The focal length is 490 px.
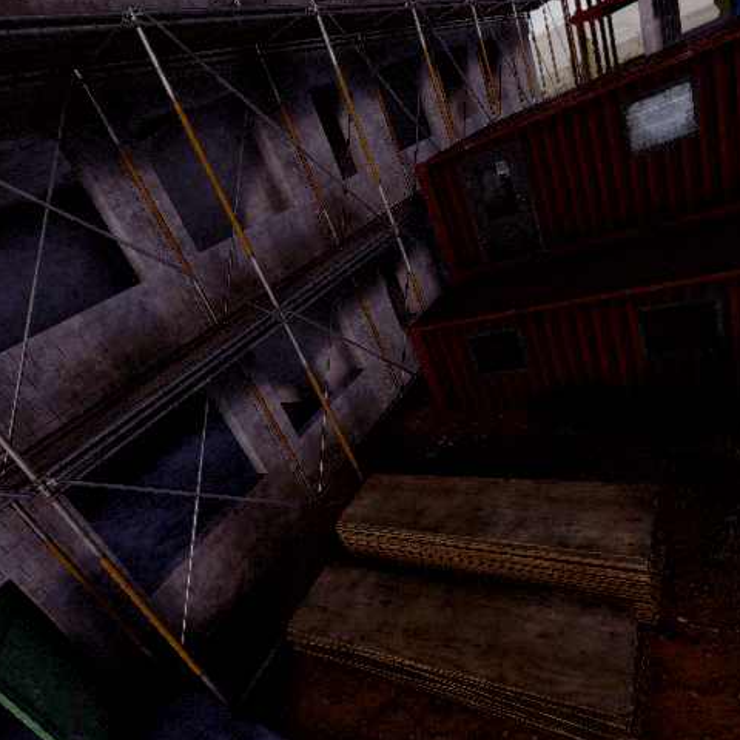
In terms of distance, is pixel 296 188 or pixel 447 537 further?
pixel 296 188

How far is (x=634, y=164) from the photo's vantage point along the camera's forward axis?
9.11m

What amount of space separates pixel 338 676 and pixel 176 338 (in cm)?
568

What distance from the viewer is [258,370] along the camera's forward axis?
9370 mm

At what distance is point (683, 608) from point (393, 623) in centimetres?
338

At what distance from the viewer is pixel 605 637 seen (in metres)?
4.98

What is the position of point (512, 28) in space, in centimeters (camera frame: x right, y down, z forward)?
(614, -1473, 2303)

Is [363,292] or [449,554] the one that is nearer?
[449,554]

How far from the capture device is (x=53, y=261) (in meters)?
14.1

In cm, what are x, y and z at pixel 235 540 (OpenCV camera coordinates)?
(-242, 306, 849)

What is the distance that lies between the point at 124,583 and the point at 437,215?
368 inches

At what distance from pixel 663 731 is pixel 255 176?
38.3 feet

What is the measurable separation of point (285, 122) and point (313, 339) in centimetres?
501

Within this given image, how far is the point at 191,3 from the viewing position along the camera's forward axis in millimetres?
9128

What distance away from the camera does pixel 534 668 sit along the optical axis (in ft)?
16.2

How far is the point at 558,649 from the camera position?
5035 millimetres

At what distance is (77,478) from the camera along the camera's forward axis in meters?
4.99

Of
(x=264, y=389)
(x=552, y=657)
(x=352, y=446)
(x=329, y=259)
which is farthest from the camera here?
(x=352, y=446)

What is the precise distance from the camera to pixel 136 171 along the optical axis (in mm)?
7593

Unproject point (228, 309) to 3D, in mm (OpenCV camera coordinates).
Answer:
(-2576, -1072, 8988)

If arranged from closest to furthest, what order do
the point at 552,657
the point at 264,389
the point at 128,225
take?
the point at 552,657, the point at 128,225, the point at 264,389

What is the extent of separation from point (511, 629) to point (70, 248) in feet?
50.0
